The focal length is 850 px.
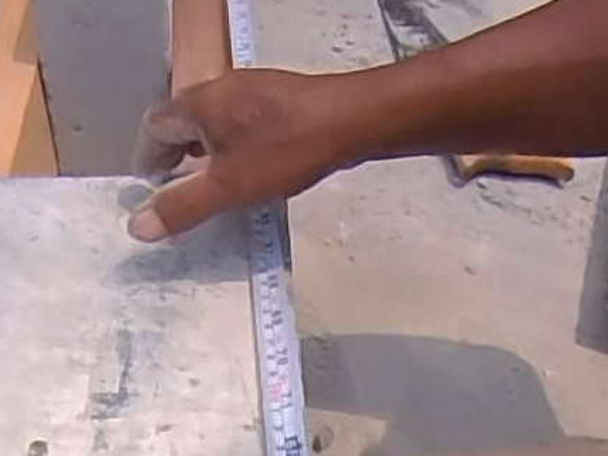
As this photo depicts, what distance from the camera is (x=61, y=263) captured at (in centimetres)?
46.3

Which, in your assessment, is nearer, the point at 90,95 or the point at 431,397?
the point at 431,397

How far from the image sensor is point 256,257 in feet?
1.533

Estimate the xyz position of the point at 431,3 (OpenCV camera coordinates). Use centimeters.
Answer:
(15.1, -26.6, 98.8)

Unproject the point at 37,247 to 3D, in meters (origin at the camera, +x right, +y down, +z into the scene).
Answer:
(-0.148, 0.011, 0.471)

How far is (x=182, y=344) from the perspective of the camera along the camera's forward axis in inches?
16.73

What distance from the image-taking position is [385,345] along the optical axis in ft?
2.005

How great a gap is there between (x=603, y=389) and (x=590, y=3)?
0.319 metres

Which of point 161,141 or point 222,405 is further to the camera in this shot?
point 161,141

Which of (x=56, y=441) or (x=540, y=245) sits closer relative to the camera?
(x=56, y=441)

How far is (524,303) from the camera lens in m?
0.643

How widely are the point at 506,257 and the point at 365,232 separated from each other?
0.373ft

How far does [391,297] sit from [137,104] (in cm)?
25.0

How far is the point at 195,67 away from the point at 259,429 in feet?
1.144

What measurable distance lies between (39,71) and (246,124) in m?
0.302

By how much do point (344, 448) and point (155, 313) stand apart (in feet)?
0.576

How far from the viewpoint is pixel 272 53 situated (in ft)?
2.977

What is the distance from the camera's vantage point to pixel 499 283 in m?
0.658

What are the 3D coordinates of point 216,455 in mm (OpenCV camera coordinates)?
(-38, 99, 380)

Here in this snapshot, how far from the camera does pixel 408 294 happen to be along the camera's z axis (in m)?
0.649

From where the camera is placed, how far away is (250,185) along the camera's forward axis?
410mm

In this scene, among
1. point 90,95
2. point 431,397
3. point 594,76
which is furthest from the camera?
point 90,95

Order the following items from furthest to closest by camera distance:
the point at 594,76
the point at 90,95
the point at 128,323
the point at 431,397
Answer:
1. the point at 90,95
2. the point at 431,397
3. the point at 128,323
4. the point at 594,76
